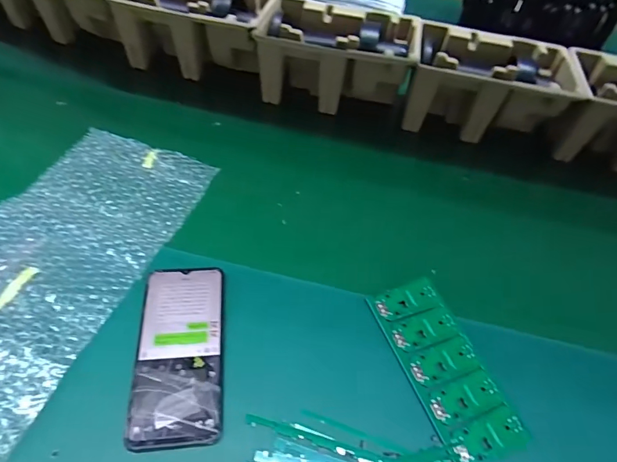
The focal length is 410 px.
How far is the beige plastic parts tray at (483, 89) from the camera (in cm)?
60.7
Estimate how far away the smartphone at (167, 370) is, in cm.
36.9
